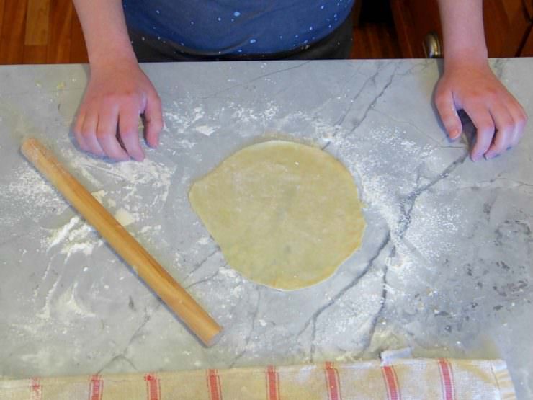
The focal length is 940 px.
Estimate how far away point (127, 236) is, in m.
1.454
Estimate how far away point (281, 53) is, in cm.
178.7
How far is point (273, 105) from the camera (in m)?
1.609
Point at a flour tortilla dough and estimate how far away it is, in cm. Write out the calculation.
Pixel: (281, 212)
Endpoints: (191, 187), (361, 236)
Size in pixels = sqrt((361 - 191)^2 + (236 - 187)^2) = 177 px
Real size ≈ 28.3 cm
Depth = focal length * real size / size in pixels = 940 * 28.3 / 177 = 150.3 cm
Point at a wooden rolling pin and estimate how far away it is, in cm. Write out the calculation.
Pixel: (123, 242)
Endpoints: (25, 140), (215, 337)
Size in pixels = sqrt((215 - 25)^2 + (337 - 140)^2) = 274 px
Real size ≈ 42.0 cm
Depth = focal length * real size / size in pixels = 940 * 42.0 / 274 = 144.1 cm
